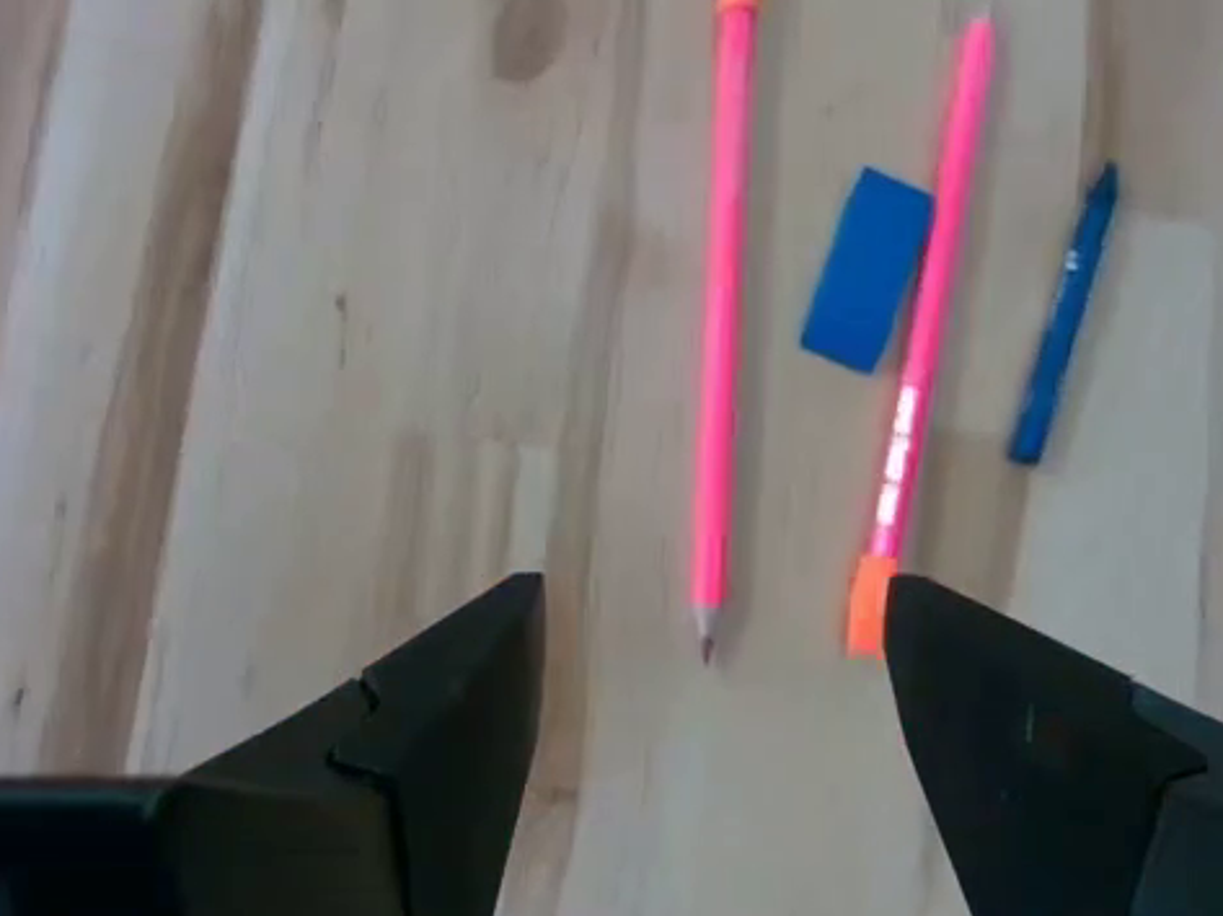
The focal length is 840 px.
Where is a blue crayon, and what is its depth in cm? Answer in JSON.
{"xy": [1061, 319], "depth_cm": 22.3}
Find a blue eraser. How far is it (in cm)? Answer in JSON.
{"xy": [870, 234], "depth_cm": 21.9}
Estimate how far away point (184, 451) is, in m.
0.196
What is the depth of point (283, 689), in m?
0.195
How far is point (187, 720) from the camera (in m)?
0.192
